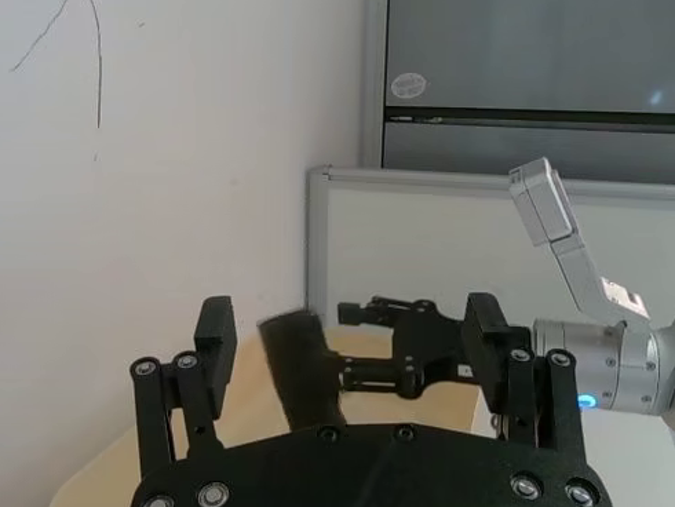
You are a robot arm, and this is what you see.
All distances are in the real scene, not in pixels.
The distance separating point <637, 255> and point <481, 116> is roughly 19.3 inches.
For point <408, 453> versus point <402, 290>, closer to the camera is point <408, 453>.
As for point <637, 255> and point <448, 138>, the farther away is point <448, 138>.
From the viewpoint of this photo, point <520, 113> is 43.8 inches away.
